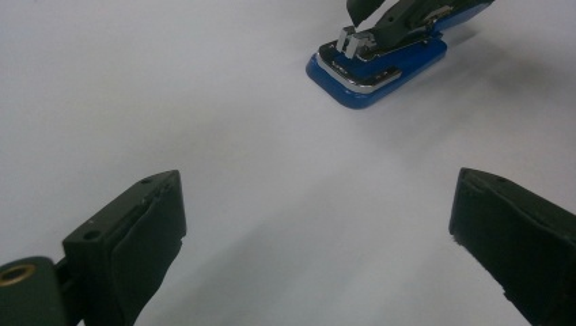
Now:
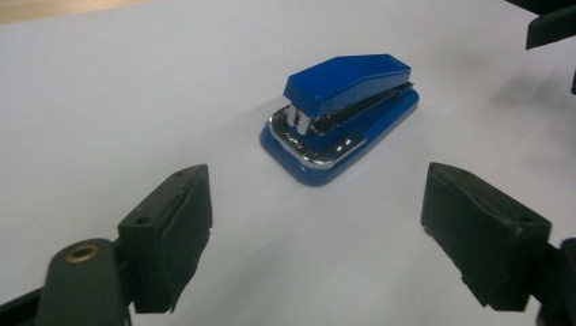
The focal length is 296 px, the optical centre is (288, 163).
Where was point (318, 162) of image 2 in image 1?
[361, 86]
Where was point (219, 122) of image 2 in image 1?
[268, 56]
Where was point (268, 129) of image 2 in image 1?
[315, 60]
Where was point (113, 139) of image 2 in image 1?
[178, 61]
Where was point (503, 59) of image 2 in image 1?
[524, 24]
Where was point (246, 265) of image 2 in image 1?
[302, 160]
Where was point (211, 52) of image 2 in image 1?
out of view
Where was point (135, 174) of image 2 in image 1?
[201, 88]
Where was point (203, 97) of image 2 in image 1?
[252, 35]
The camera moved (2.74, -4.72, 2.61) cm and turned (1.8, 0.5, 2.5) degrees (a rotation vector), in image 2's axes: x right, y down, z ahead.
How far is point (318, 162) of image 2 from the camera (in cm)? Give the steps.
Match in image 1: (361, 86)
Lens distortion: small
Without the rotation = (361, 86) rotated by (-1.8, -0.5, -2.5) degrees = (355, 93)
Parallax in y = 93 - 162 = -69 px
Pixels from centre = 93 - 163 = -70 px
Depth = (focal length * move down - pixels from centre * move ahead) / parallax = (296 * (-4.72) - (-70) * 2.61) / (-69) = (-1397.12 - (-182.7)) / (-69) = -1214.42 / (-69) = 17.6 cm
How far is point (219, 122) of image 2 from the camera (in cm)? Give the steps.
Match in image 1: (268, 56)
Lens distortion: small
Without the rotation = (268, 56) rotated by (-1.8, -0.5, -2.5) degrees = (261, 67)
Parallax in y = 67 - 122 = -55 px
Pixels from centre = 67 - 163 = -96 px
Depth = (focal length * move down - pixels from centre * move ahead) / parallax = (296 * (-4.72) - (-96) * 2.61) / (-55) = (-1397.12 - (-250.56)) / (-55) = -1146.56 / (-55) = 20.8 cm
